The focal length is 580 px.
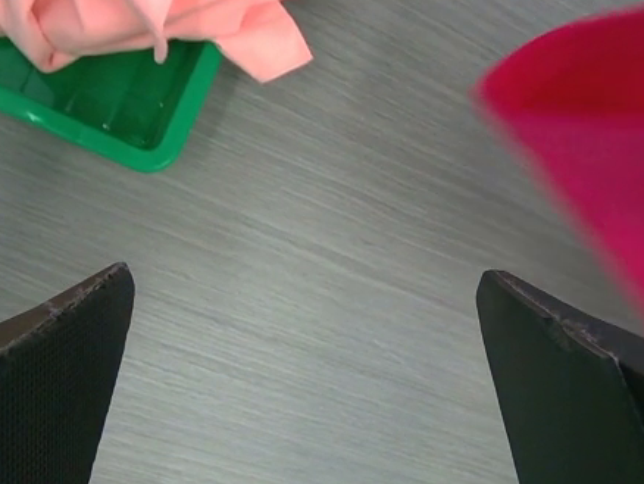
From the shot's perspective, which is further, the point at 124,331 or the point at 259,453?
the point at 259,453

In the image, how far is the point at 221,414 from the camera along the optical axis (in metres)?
0.38

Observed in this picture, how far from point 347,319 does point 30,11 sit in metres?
0.27

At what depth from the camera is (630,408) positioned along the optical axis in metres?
0.08

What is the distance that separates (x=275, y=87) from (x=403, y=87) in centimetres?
9.6

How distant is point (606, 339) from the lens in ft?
0.31

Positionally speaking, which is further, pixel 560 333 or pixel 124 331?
pixel 124 331

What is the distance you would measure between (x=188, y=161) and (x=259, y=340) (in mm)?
126

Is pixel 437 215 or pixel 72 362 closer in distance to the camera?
pixel 72 362

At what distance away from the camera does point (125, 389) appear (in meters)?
0.36

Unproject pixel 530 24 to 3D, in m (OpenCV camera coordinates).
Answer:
(0.167, -0.174, 0.449)

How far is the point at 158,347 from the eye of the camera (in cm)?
36.8

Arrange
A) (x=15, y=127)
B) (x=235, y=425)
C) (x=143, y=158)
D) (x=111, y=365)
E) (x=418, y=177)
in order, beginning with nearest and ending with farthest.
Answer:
(x=111, y=365), (x=143, y=158), (x=15, y=127), (x=235, y=425), (x=418, y=177)

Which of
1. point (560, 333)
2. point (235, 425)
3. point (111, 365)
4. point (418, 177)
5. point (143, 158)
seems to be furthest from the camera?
point (418, 177)

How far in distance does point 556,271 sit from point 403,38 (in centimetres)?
21.8

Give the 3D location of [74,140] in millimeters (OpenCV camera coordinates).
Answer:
(-128, -52, 294)

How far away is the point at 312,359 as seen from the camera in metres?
0.40

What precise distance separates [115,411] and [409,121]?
27.7cm

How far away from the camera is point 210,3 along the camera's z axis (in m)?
0.28

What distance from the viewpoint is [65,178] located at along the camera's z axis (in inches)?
13.75

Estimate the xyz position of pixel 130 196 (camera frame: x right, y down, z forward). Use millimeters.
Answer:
(-120, -29, 361)

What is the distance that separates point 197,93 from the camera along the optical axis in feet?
1.03

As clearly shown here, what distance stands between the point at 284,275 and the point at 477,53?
8.87 inches
